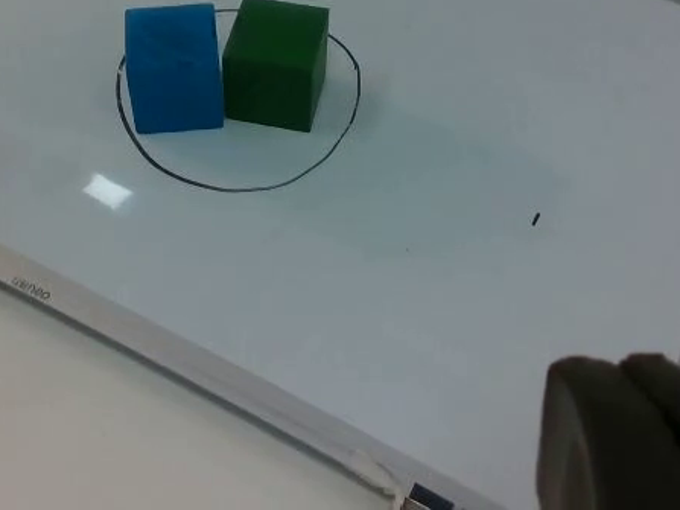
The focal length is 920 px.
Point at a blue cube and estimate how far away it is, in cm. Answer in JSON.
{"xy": [171, 41], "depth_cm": 48.8}
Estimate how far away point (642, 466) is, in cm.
8.9
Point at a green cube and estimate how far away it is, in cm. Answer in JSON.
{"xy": [276, 57], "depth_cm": 47.9}
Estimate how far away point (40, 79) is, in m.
0.55
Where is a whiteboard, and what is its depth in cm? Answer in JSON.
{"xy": [514, 212], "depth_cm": 47.8}
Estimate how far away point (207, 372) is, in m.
0.42
